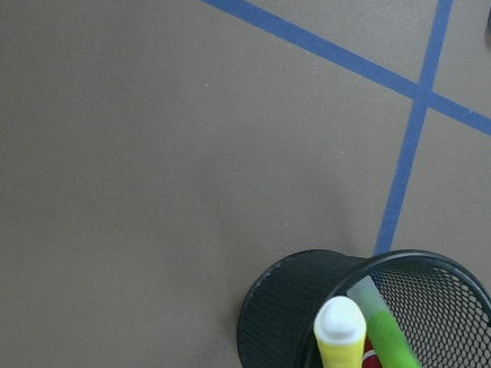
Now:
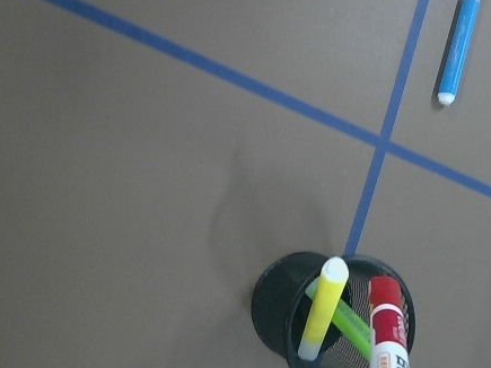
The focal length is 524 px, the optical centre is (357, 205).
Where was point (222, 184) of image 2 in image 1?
[191, 151]
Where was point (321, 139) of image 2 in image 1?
[336, 87]
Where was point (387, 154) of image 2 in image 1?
[430, 109]
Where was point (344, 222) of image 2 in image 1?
[373, 207]
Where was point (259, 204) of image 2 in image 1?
[247, 182]
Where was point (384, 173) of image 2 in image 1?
[425, 136]
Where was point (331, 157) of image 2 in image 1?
[351, 113]
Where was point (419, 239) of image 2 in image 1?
[475, 230]
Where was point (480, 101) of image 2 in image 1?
out of view
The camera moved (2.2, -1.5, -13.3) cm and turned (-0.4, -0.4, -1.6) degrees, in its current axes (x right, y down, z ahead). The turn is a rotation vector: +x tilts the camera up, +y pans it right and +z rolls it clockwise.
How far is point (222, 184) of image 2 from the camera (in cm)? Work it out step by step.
In image 1: (191, 151)
Lens distortion: small
Corrected for the turn = (191, 151) rotated by (0.4, 0.4, 1.6) degrees = (197, 143)
Disparity in y = 143 - 184 = -41 px
Pixels from centre = 143 - 205 = -62 px
Depth = (focal length * move down - pixels from centre * move ahead) / disparity = (524 * (-1.5) - (-62) * (-13.3)) / (-41) = (-786 - 824.6) / (-41) = -1610.6 / (-41) = 39.3 cm
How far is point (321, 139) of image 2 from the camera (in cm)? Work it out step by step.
In image 1: (336, 87)
Lens distortion: small
Corrected for the turn = (336, 87) rotated by (0.4, 0.4, 1.6) degrees = (343, 83)
Disparity in y = 83 - 139 = -56 px
Pixels from centre = 83 - 205 = -122 px
Depth = (focal length * move down - pixels from centre * move ahead) / disparity = (524 * (-1.5) - (-122) * (-13.3)) / (-56) = (-786 - 1622.6) / (-56) = -2408.6 / (-56) = 43.0 cm
